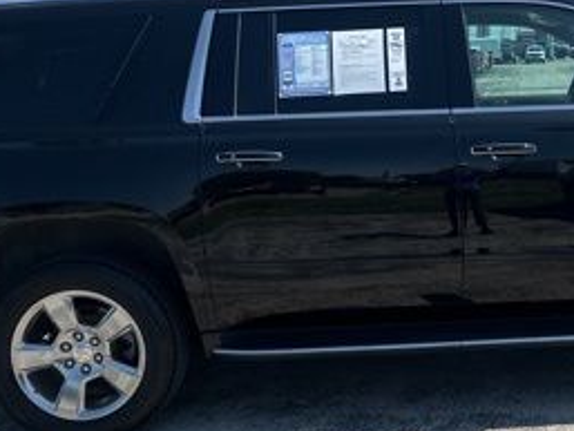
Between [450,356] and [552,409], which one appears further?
[450,356]

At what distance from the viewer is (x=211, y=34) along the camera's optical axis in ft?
14.6

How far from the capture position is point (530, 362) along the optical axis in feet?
16.5

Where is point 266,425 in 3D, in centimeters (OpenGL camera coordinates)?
(-8, -92, -453)

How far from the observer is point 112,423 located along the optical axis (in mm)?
4458

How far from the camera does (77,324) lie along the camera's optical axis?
446cm

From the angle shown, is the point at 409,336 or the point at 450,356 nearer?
the point at 409,336

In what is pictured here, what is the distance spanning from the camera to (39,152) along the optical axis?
14.4ft

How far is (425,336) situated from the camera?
434 centimetres

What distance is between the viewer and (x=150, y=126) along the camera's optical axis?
172 inches

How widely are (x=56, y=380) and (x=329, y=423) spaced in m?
1.17

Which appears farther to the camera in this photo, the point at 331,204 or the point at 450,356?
the point at 450,356

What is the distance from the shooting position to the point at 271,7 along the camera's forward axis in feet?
14.5

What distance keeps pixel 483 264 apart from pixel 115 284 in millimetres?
1537

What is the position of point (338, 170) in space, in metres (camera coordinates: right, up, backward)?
(0.21, 0.18, -4.21)

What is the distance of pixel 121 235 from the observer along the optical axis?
444 cm

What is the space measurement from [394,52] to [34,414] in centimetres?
215

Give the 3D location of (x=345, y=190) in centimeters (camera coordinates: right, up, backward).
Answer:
(24, 10, -422)

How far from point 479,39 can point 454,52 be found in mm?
132

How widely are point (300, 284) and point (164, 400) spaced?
773 millimetres

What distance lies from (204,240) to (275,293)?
372 mm
